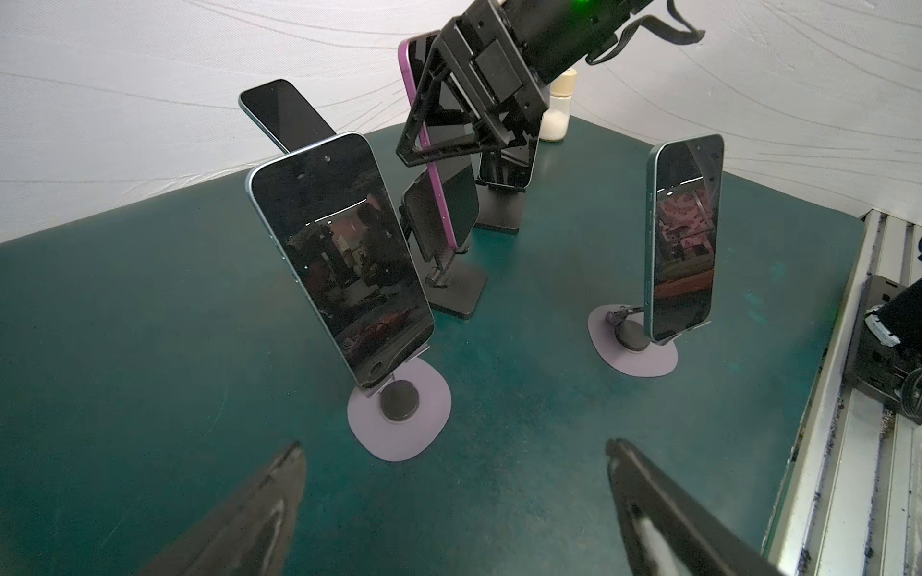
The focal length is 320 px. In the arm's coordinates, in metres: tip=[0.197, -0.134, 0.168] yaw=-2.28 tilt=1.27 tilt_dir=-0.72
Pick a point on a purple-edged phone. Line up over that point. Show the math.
Purple-edged phone: at (449, 173)
Spot straight below the gripper: (444, 555)
Error right in the image ≈ 0.000 m
Error up in the image ≈ 0.207 m
Image right, in the arm's axes = (cos(yaw), sin(yaw)) = (cos(-2.28), sin(-2.28)) = (-0.651, -0.759)
Image up, in the arm's axes = (-sin(yaw), cos(yaw)) = (0.759, -0.651)
Move = error right × image right + error up × image up = 0.000 × (-0.651, -0.759) + 0.207 × (0.759, -0.651) = (0.157, -0.135) m
Goal = tip + move = (0.197, -0.134) + (0.157, -0.135) = (0.354, -0.269) m
Distance to move = √(0.157² + (-0.135)²) = 0.207 m
Lined up already (within 0.02 m)? 0.207 ≥ 0.02, so no
